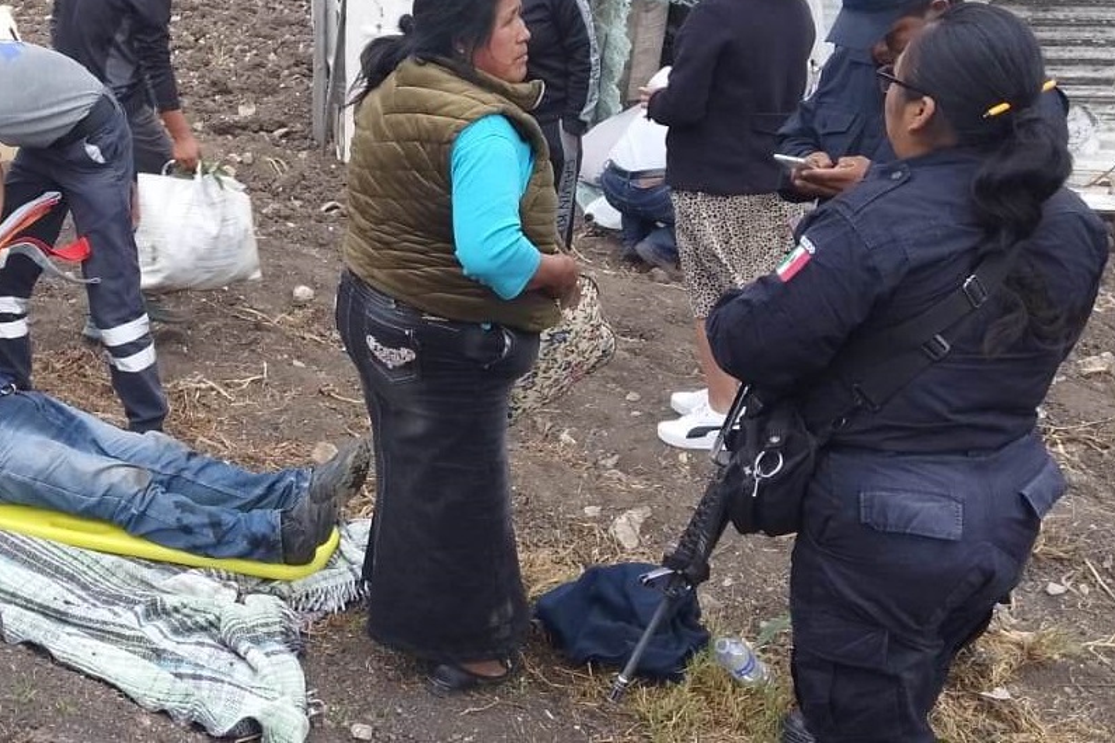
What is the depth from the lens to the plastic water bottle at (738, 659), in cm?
393.2
